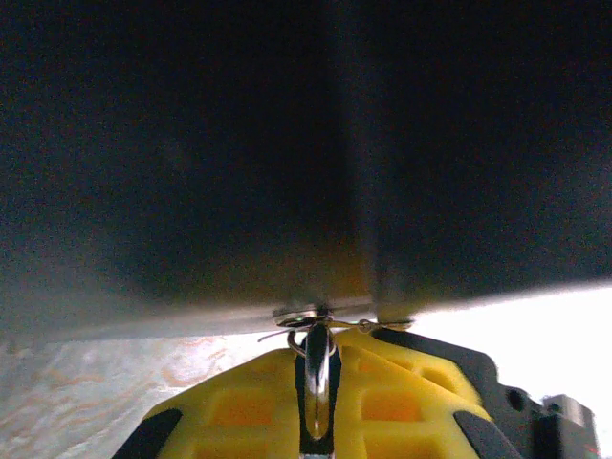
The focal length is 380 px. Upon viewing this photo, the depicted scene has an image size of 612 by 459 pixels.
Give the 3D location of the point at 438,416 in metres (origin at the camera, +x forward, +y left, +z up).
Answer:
(0.060, -0.021, -0.030)

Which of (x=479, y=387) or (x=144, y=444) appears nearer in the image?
(x=144, y=444)

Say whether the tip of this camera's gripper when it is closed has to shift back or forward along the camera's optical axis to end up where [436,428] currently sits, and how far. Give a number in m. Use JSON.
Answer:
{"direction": "back", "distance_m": 0.036}

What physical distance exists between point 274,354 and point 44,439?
0.210 ft

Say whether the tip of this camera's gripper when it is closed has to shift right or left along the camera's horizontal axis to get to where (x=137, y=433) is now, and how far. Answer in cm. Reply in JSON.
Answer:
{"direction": "left", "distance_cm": 2.8}

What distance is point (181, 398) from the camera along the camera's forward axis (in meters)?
0.067

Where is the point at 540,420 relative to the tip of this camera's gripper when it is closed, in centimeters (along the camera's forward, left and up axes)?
(1.8, -6.8, -2.2)

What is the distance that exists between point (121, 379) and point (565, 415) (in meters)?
0.142

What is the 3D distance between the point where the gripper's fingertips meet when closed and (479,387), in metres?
0.053

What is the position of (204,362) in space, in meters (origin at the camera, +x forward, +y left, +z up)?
(0.180, 0.051, -0.064)

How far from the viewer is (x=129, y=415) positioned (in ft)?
0.413

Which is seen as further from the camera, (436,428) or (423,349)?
(423,349)

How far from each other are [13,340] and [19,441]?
0.024 metres

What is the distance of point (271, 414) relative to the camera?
0.063m

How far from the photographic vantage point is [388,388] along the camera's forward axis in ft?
0.230

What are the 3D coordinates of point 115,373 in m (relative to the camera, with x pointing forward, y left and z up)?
(0.119, 0.062, -0.046)

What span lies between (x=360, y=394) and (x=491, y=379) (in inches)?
2.65

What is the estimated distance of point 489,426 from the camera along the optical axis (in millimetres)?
58

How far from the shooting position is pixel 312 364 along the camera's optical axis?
0.247ft

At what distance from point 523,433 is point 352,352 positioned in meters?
0.065

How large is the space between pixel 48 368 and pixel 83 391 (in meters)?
0.016

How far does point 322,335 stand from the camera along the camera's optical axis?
0.080 metres

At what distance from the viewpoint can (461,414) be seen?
0.199 feet

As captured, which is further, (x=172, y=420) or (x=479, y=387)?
(x=479, y=387)

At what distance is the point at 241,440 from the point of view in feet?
0.186
